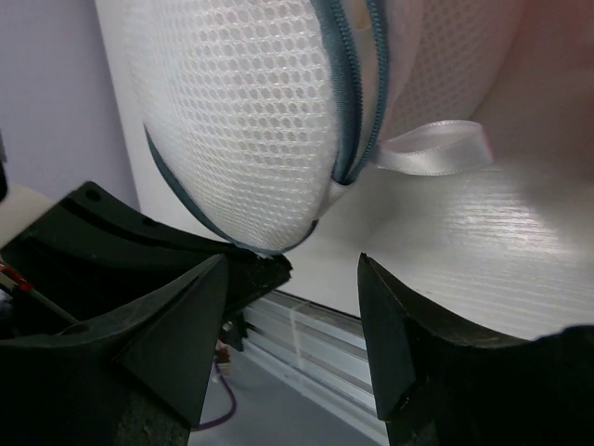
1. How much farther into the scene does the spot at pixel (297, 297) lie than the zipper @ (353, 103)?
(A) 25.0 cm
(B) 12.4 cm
(A)
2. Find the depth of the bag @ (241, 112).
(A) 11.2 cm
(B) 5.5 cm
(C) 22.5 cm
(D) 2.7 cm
(A)
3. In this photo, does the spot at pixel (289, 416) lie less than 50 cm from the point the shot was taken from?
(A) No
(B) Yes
(B)
